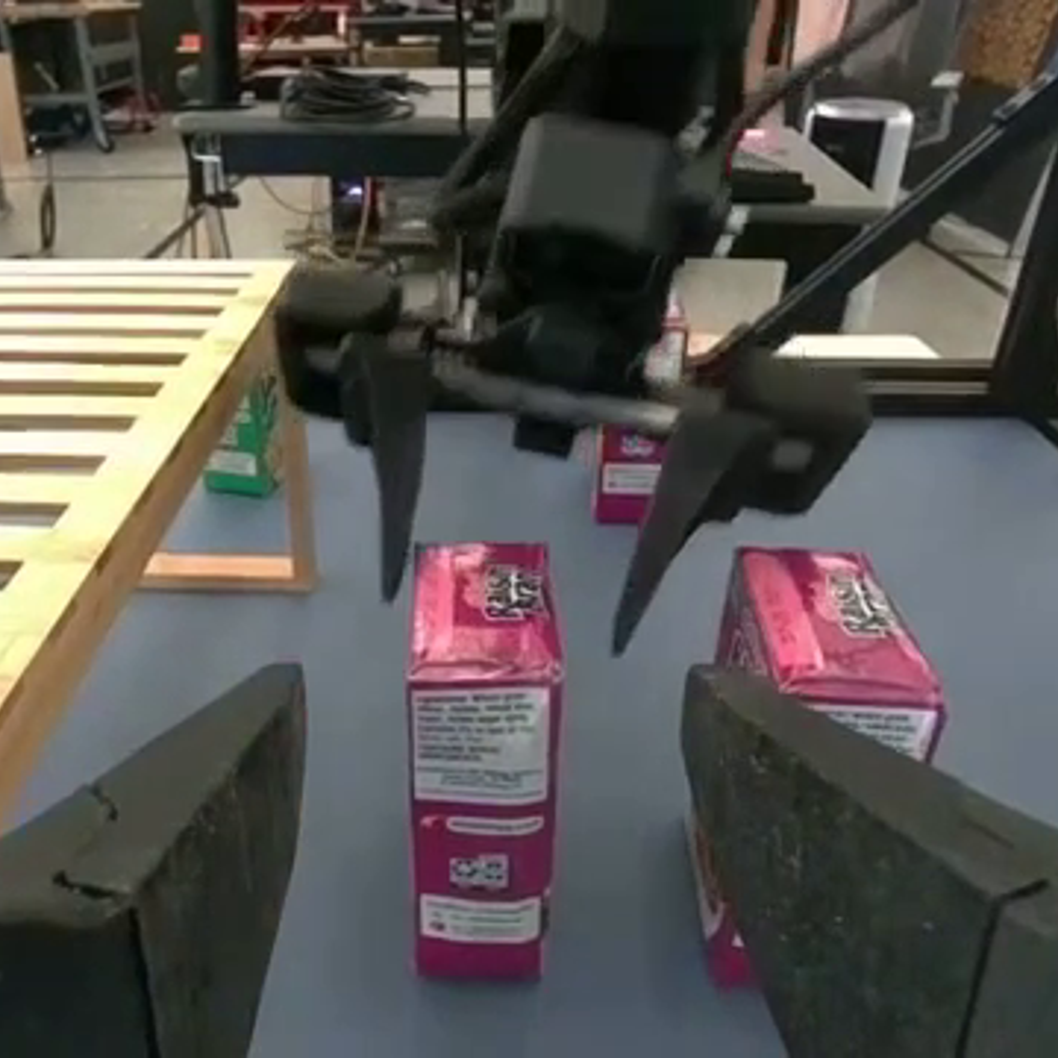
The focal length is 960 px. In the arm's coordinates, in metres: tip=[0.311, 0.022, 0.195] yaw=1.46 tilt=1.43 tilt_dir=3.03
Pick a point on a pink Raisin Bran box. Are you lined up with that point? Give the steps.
Pink Raisin Bran box: at (483, 627)
Where the gripper would land, going straight down: (491, 918)
Error right in the image ≈ 0.008 m
Error up in the image ≈ 0.133 m
Image right, in the arm's axes = (cos(yaw), sin(yaw)) = (cos(1.46), sin(1.46)) = (0.111, 0.994)
Image up, in the arm's axes = (-sin(yaw), cos(yaw)) = (-0.994, 0.111)
Move = error right × image right + error up × image up = 0.008 × (0.111, 0.994) + 0.133 × (-0.994, 0.111) = (-0.131, 0.023) m
Goal = tip + move = (0.311, 0.022) + (-0.131, 0.023) = (0.180, 0.045) m
Distance to move = √((-0.131)² + 0.023²) = 0.133 m
Lined up (within 0.02 m)? 0.133 ≥ 0.02, so no
